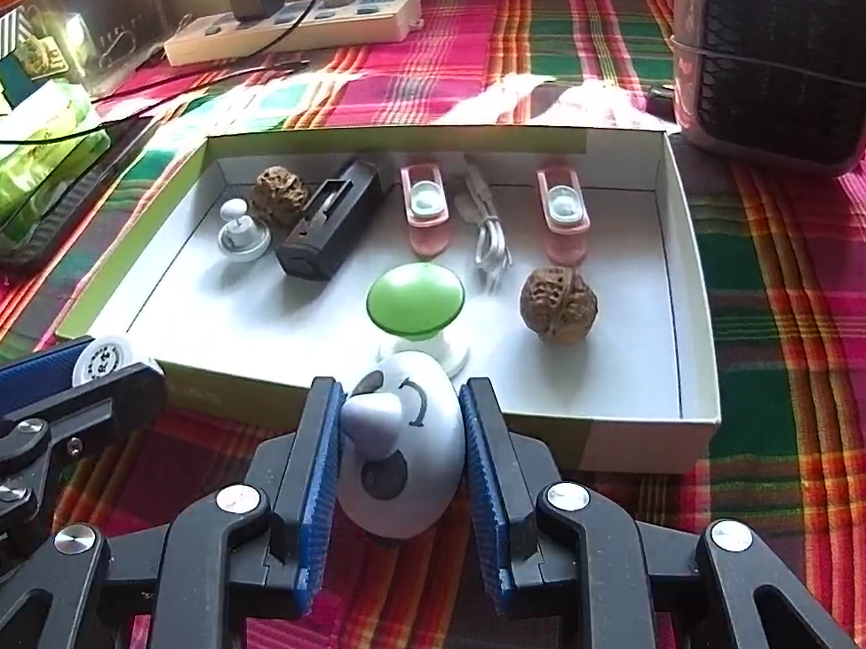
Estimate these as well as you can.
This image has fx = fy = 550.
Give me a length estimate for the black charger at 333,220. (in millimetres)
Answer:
Probably 65 millimetres.
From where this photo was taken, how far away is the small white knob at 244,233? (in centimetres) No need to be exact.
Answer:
I'd estimate 25 centimetres.
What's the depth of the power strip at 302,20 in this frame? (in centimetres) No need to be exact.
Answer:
The depth is 45 centimetres.
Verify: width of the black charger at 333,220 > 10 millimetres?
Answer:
yes
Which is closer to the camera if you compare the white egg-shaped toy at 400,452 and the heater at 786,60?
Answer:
The nearer one is the white egg-shaped toy.
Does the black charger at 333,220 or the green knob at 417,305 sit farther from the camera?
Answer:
The black charger is the farther one.
